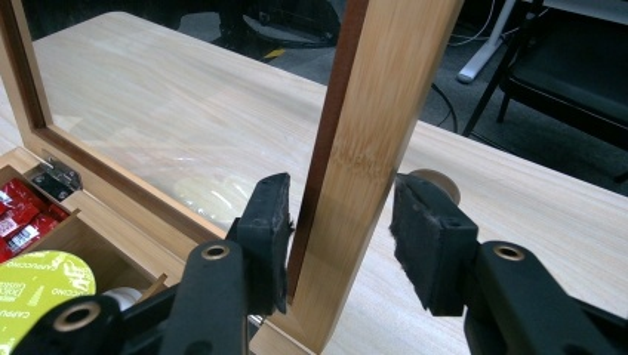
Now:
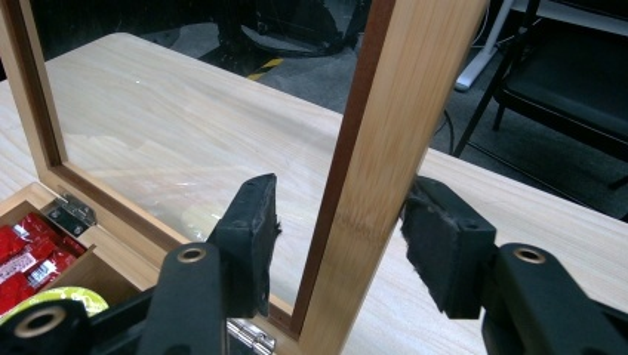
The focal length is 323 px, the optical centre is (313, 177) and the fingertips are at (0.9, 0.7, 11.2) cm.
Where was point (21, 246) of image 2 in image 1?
[2, 211]
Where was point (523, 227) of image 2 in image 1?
[531, 204]
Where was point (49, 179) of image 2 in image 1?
[33, 143]
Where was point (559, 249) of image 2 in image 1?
[568, 226]
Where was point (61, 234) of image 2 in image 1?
[47, 202]
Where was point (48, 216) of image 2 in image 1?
[31, 181]
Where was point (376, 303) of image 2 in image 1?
[377, 280]
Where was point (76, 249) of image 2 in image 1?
[62, 216]
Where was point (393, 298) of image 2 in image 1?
[394, 275]
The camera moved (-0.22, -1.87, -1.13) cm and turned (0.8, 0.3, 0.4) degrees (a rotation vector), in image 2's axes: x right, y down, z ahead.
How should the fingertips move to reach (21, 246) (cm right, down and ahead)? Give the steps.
In image 1: (2, 211)
Lens distortion: small
Corrected for the turn = (2, 211) rotated by (-0.8, -0.3, -0.4) degrees = (-2, 218)
Disparity in y = 218 - 246 = -28 px
Pixels from centre = 218 - 177 = 41 px
Depth = (focal length * move down - pixels from centre * move ahead) / disparity = (323 * (-1.87) - 41 * (-1.13)) / (-28) = (-604.01 - (-46.33)) / (-28) = -557.68 / (-28) = 19.9 cm
Right of the camera ≈ -18.2 cm
Down from the camera ≈ 4.3 cm
Offset = (right, down, depth) - fingertips = (-18.2, 4.3, 19.9) - (0.9, 0.7, 11.2) = (-19.1, 3.6, 8.7) cm
Would the fingertips close on that exact spot? no
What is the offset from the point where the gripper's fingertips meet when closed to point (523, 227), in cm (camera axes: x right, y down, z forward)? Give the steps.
In image 1: (531, 204)
Lens distortion: small
Corrected for the turn = (531, 204) rotated by (-0.8, -0.3, -0.4) degrees = (529, 207)
Disparity in y = 207 - 227 = -20 px
Pixels from centre = 207 - 177 = 30 px
Depth = (focal length * move down - pixels from centre * move ahead) / disparity = (323 * (-1.87) - 30 * (-1.13)) / (-20) = (-604.01 - (-33.9)) / (-20) = -570.11 / (-20) = 28.5 cm
Right of the camera ≈ 18.7 cm
Down from the camera ≈ 4.5 cm
Offset = (right, down, depth) - fingertips = (18.7, 4.5, 28.5) - (0.9, 0.7, 11.2) = (17.8, 3.8, 17.3) cm
Would the fingertips close on that exact spot? no
